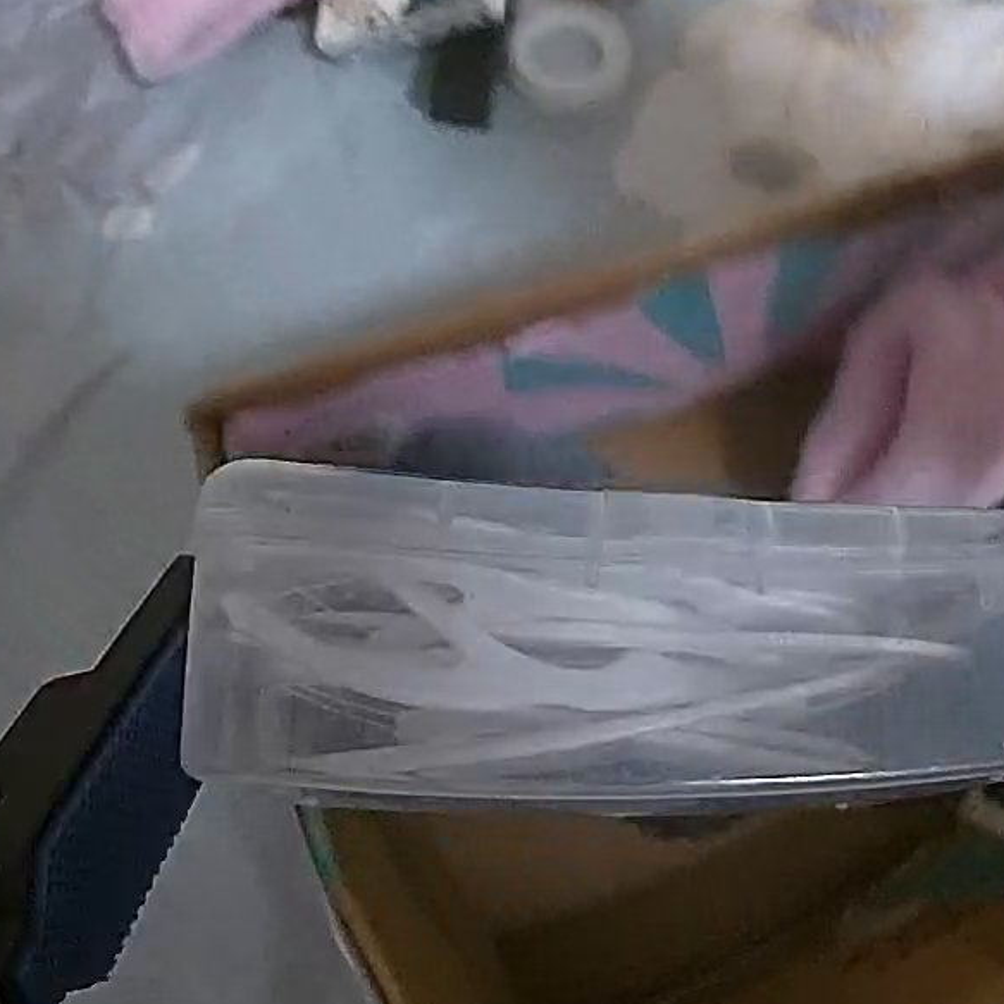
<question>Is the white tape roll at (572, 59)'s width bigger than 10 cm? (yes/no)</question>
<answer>no</answer>
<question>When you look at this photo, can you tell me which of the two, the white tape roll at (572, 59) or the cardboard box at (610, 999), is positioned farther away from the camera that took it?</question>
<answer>white tape roll</answer>
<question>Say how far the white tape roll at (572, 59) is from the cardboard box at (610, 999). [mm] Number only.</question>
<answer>294</answer>
